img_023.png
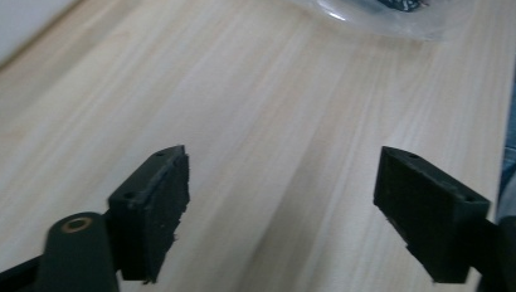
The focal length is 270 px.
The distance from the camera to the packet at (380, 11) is 0.202 meters.
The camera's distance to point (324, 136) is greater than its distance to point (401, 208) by 0.071 meters.
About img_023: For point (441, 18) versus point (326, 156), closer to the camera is point (326, 156).
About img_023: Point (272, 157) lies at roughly 0.148 meters from the camera.
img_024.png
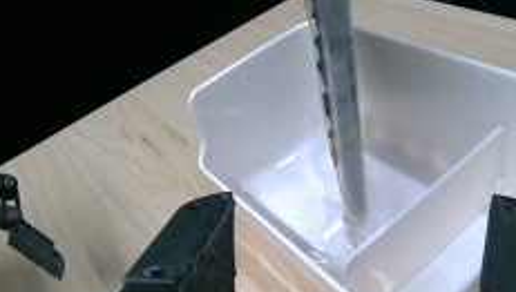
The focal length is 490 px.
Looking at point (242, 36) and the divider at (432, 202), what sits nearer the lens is the divider at (432, 202).
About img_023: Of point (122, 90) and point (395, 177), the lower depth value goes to point (395, 177).
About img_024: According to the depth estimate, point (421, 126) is 0.332 meters from the camera.
